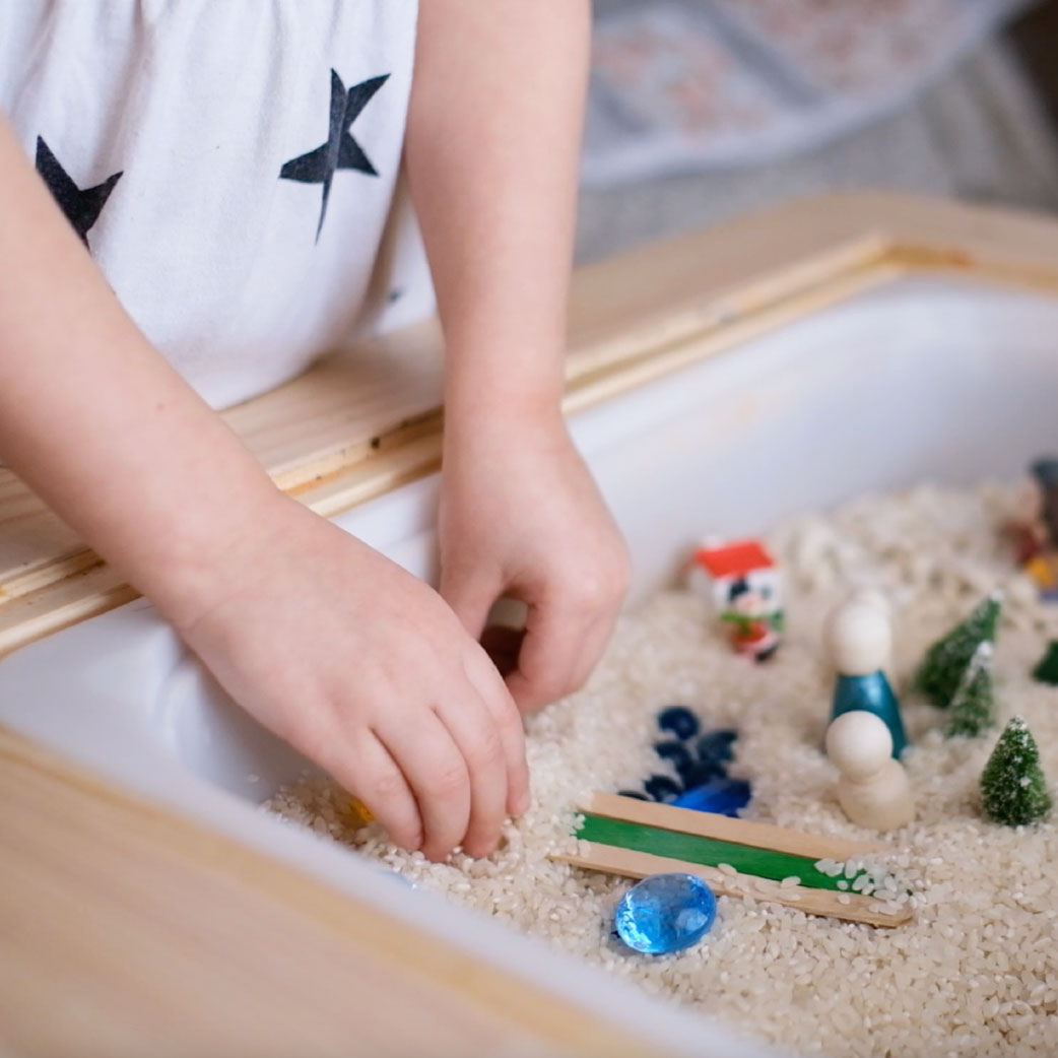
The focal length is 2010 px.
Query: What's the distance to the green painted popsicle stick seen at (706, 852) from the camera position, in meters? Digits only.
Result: 0.62
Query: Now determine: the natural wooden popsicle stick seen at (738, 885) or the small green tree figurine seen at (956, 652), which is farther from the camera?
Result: small green tree figurine
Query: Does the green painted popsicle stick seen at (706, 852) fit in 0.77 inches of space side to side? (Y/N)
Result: Y
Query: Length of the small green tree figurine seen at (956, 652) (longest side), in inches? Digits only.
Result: 2
